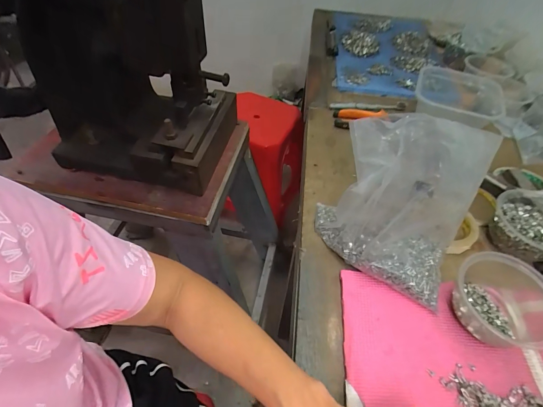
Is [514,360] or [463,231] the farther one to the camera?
[463,231]

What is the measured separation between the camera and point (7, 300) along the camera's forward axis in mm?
183

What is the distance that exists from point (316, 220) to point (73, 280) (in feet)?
1.14

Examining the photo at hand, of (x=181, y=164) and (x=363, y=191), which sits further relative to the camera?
(x=181, y=164)

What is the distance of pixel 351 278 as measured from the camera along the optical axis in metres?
0.42

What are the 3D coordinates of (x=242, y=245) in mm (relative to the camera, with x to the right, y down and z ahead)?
(-117, 170, 1250)

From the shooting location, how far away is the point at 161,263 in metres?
0.35

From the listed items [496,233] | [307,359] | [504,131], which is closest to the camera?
[307,359]

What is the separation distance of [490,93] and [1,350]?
2.825 ft

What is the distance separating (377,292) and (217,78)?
1.315 feet

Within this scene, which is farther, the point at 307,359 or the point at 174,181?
the point at 174,181

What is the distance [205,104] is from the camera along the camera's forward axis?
1.805 ft

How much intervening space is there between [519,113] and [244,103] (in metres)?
0.74

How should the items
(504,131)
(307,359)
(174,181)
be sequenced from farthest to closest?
1. (504,131)
2. (174,181)
3. (307,359)

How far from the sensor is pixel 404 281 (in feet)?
1.31

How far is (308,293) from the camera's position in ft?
1.39

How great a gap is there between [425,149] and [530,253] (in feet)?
0.83

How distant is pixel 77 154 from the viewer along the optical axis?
1.853 ft

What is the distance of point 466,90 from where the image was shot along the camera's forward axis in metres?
0.75

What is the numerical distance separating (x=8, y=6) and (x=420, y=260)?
2.171ft

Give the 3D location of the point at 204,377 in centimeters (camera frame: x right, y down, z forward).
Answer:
(-20.5, 53.2, 93.7)

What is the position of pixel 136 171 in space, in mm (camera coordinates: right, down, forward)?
(-244, -58, 555)

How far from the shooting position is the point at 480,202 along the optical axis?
1.891 feet
